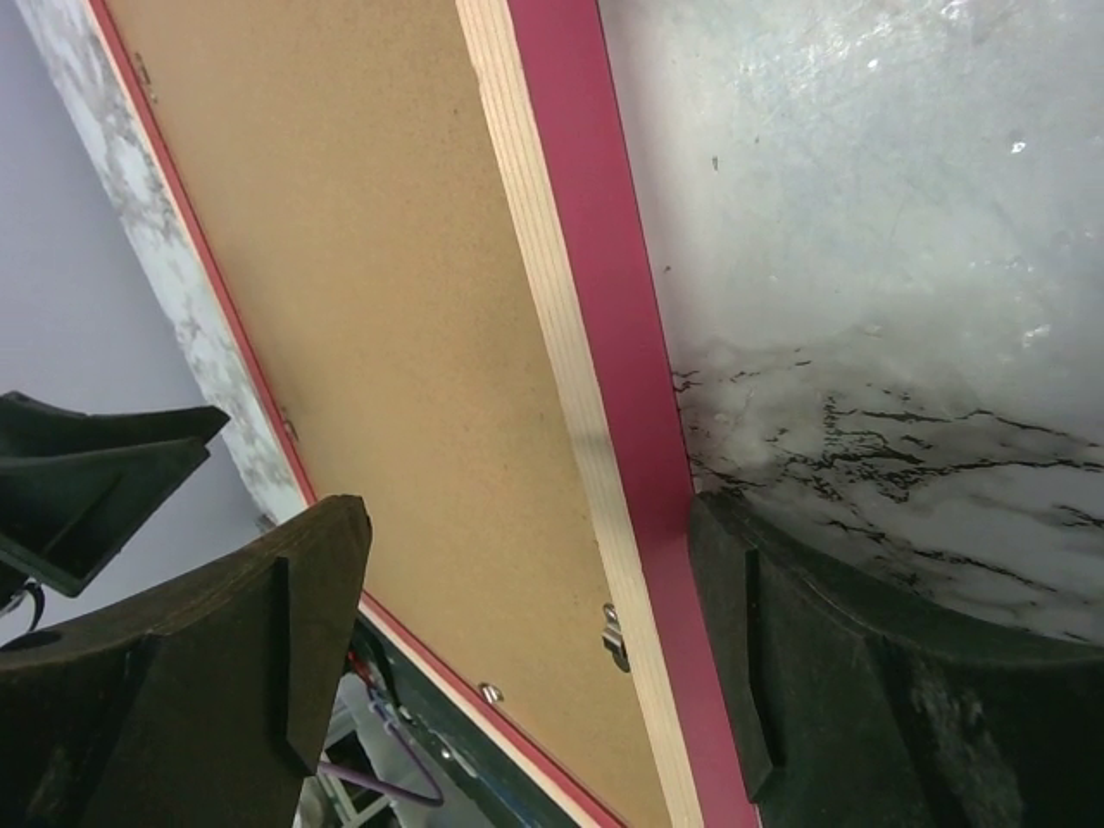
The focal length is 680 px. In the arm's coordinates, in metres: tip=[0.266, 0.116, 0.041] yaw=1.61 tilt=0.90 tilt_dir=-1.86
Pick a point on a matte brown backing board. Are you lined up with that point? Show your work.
Matte brown backing board: at (323, 125)
Where the gripper would land if it went straight down: (574, 481)
Offset right in the image ≈ -0.140 m
Offset up in the image ≈ 0.054 m
Image right, in the arm's axes = (cos(yaw), sin(yaw)) = (cos(1.61), sin(1.61)) = (-0.039, 0.999)
Image up, in the arm's axes = (-sin(yaw), cos(yaw)) = (-0.999, -0.039)
Move = offset right * image right + offset up * image up = -0.140 * (-0.039, 0.999) + 0.054 * (-0.999, -0.039) = (-0.048, -0.142) m
Target = tip + move = (0.266, 0.116) + (-0.048, -0.142) = (0.218, -0.026) m
Length of the move = sqrt((-0.048)^2 + (-0.142)^2) = 0.150 m
Lined up (within 0.02 m)? 0.150 >= 0.02, so no
